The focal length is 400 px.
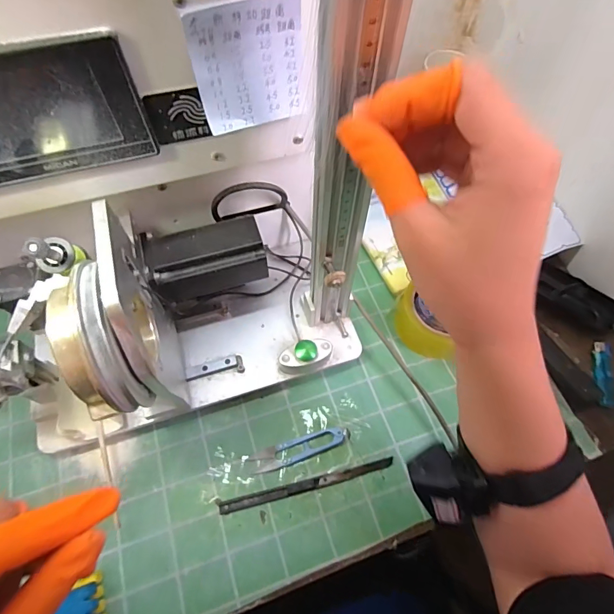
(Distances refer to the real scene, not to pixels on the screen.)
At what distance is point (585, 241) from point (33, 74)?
583 millimetres

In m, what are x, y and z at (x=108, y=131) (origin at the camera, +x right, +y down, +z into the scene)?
(-0.137, -0.120, 0.281)

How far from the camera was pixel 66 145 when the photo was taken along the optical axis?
28.0cm

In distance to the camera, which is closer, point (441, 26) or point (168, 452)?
point (168, 452)

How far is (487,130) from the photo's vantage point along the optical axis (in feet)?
0.54

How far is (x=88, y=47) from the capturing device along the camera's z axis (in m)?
0.24

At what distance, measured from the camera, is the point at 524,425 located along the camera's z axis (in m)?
0.23

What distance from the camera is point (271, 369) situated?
1.454ft

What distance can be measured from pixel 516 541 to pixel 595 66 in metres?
0.47

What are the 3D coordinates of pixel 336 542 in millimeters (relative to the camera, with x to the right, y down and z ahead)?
(29, 229, 382)

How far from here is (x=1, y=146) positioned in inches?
10.65

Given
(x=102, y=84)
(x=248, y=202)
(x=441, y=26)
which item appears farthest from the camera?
(x=441, y=26)

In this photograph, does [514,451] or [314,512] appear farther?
[314,512]

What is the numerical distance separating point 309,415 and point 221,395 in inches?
3.86

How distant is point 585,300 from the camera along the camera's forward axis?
1.630 ft

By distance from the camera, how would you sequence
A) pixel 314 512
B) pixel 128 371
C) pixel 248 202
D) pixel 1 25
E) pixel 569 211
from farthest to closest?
pixel 569 211 → pixel 248 202 → pixel 314 512 → pixel 128 371 → pixel 1 25

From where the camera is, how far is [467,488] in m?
0.26

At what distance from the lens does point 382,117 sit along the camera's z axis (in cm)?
18.4

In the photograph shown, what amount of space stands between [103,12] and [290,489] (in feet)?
1.31

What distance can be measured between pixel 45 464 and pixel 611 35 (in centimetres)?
72.5

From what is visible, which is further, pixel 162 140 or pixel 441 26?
pixel 441 26

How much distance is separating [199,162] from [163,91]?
66 millimetres

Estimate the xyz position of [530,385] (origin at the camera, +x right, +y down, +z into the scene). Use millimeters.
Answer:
(127, 45, 224)
